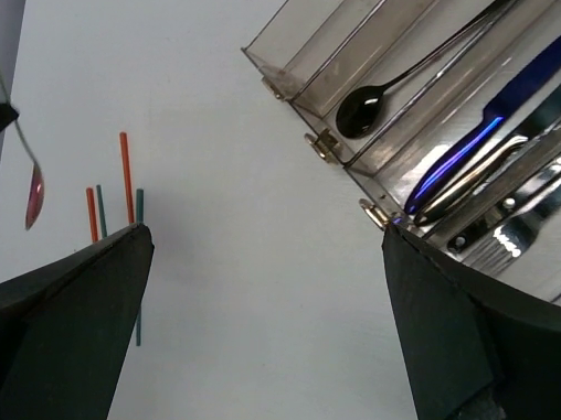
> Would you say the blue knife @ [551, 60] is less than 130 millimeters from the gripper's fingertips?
no
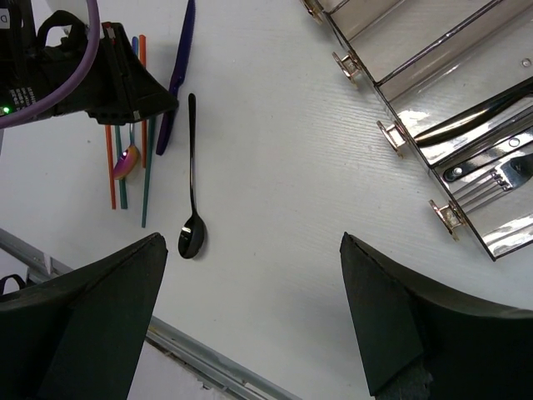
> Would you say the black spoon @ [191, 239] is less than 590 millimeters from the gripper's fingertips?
yes
